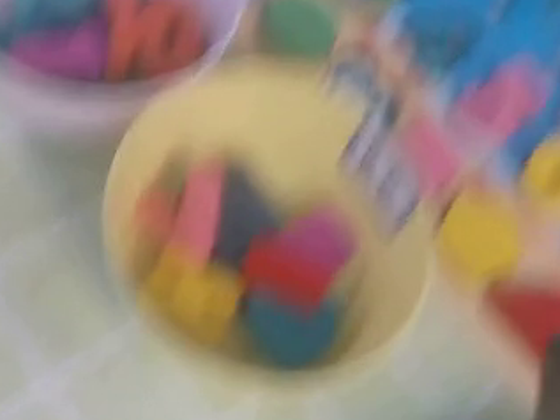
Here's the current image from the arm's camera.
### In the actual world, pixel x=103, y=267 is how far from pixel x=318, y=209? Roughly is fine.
About 3 inches.

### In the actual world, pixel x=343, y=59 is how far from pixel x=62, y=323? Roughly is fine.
About 7 inches.

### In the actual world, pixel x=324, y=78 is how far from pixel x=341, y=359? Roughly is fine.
About 5 inches.

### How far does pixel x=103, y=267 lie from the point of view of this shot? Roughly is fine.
About 16 inches.

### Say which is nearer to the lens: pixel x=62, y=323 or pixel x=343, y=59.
Pixel x=62, y=323.

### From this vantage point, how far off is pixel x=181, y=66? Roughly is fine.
About 17 inches.

